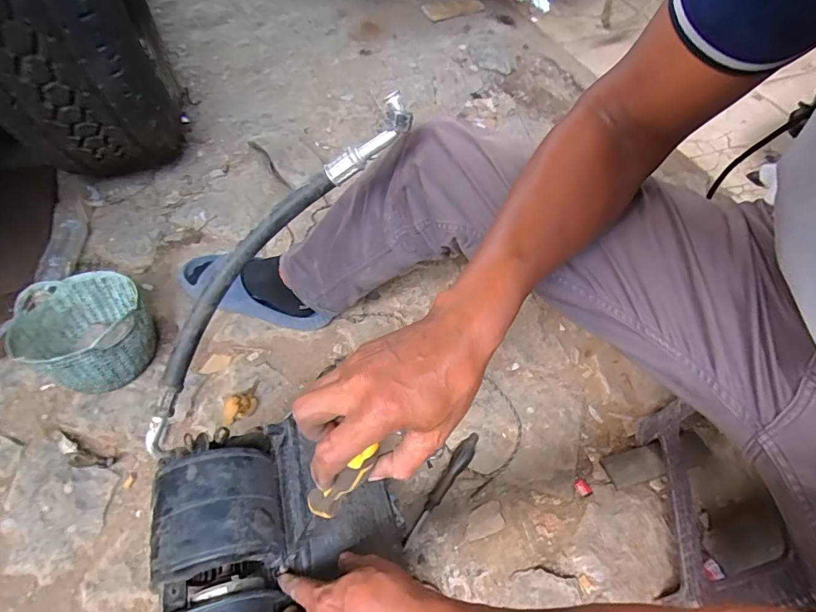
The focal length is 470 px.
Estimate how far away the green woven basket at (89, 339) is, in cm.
77.6
